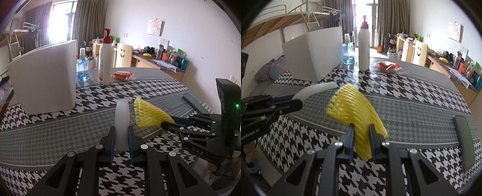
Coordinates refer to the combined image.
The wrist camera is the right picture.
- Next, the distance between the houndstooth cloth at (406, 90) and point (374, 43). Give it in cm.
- My estimate is 369.4 cm.
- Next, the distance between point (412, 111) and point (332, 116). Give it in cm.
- My estimate is 16.2 cm.
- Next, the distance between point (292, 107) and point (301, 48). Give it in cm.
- My estimate is 18.6 cm.
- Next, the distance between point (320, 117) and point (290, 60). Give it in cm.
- My estimate is 24.5 cm.
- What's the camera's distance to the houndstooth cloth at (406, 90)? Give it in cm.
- It's roughly 23.2 cm from the lens.
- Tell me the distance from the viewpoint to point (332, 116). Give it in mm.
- Somewhere near 131 mm.
